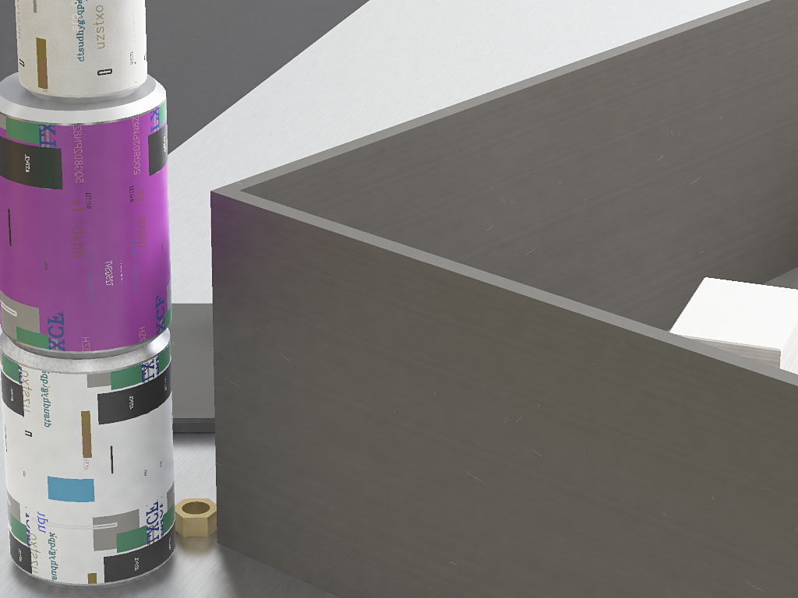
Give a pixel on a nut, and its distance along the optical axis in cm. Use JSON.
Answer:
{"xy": [195, 517], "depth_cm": 120.5}

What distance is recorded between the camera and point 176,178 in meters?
1.651

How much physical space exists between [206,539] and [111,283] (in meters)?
0.156

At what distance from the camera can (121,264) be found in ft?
3.631

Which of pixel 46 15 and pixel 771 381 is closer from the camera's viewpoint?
pixel 771 381

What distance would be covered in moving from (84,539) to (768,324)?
34.4cm

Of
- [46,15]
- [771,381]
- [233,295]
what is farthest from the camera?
[233,295]

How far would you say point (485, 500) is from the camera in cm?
108.0

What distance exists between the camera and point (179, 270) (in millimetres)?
1510

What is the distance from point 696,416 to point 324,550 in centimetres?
22.7

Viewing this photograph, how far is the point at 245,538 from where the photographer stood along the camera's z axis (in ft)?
3.903

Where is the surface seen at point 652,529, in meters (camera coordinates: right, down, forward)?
(0.098, 0.089, 1.023)

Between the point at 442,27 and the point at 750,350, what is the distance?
2.516 ft

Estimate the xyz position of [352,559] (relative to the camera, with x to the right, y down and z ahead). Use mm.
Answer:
(-20, 112, 1145)

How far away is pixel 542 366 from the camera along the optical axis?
1.038 m

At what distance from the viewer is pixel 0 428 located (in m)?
1.314

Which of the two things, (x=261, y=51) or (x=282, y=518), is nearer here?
(x=282, y=518)

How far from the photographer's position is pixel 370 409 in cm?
111.0
